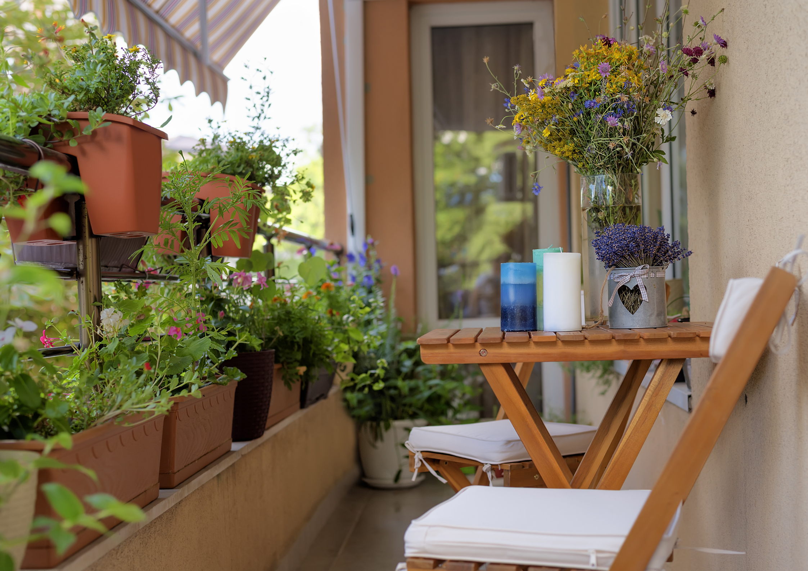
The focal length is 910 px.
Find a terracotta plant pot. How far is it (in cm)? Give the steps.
Location: (120, 173)
Endpoints: (105, 116), (136, 236)
Size in the image = sqrt((136 - 105)^2 + (236 - 116)^2) = 124 px
Actual size: about 21.8 cm
Distance = focal length * actual size / size in the image = 910 * 21.8 / 124 = 160.0 cm
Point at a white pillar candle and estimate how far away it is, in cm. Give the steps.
Location: (562, 291)
Endpoints: (562, 253), (562, 330)
Size in the image = 330 - 253 = 77 px
Actual size: about 14.9 cm
Distance = focal length * actual size / size in the image = 910 * 14.9 / 77 = 176.1 cm
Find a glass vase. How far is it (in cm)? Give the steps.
Location: (597, 217)
Endpoints: (587, 322), (615, 175)
Size in the image = sqrt((615 - 587)^2 + (322 - 175)^2) = 150 px
Actual size: about 30.4 cm
Distance = focal length * actual size / size in the image = 910 * 30.4 / 150 = 184.4 cm
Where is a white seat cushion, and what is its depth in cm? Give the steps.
Location: (496, 439)
Endpoints: (409, 441), (591, 439)
Size in the image = sqrt((591 - 409)^2 + (441 - 439)^2) = 182 px
Actual size: about 40.3 cm
Distance = focal length * actual size / size in the image = 910 * 40.3 / 182 = 201.5 cm
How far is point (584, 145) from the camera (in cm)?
184.1
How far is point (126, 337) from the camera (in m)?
1.663
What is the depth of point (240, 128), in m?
2.300
